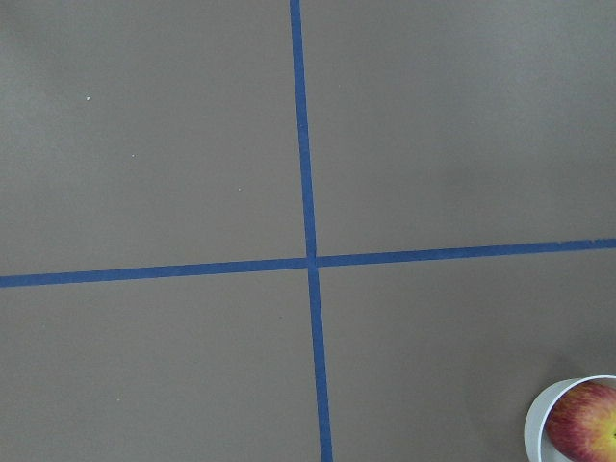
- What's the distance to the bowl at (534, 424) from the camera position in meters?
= 0.384
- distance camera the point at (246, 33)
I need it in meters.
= 0.438
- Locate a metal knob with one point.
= no metal knob in view
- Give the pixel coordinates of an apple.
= (588, 428)
